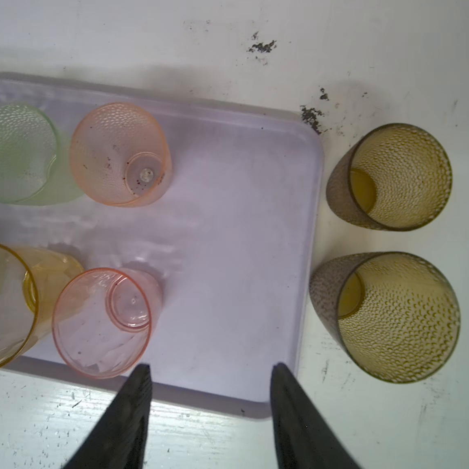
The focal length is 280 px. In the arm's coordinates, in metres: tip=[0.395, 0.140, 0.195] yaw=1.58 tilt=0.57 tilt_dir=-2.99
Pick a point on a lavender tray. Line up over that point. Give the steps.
Lavender tray: pixel (224, 234)
Where the gripper would land: (224, 293)
Gap right in the picture ≈ 0.001 m
Gap up in the picture ≈ 0.055 m
Picture right, in the arm's axes = (cos(yaw), sin(yaw)) = (cos(1.58), sin(1.58)) = (-0.009, 1.000)
Picture up, in the arm's axes = (-sin(yaw), cos(yaw)) = (-1.000, -0.009)
Move = gap right * picture right + gap up * picture up = 0.001 * (-0.009, 1.000) + 0.055 * (-1.000, -0.009) = (-0.055, 0.001) m
New position = tip + move = (0.395, 0.140) + (-0.055, 0.001) = (0.340, 0.141) m
Distance to move = sqrt((-0.055)^2 + 0.001^2) = 0.055 m
Lined up already (within 0.02 m)? 0.055 >= 0.02, so no
